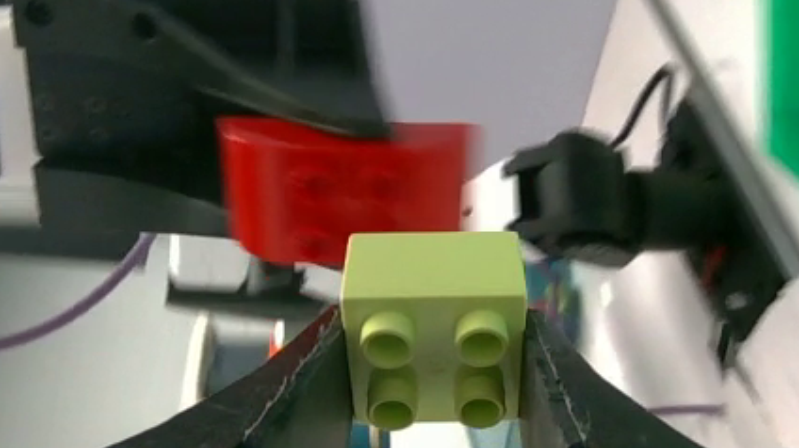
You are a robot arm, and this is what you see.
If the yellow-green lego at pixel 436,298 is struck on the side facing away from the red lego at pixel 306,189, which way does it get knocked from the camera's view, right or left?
left
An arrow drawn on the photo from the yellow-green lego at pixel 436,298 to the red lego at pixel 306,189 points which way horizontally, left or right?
left
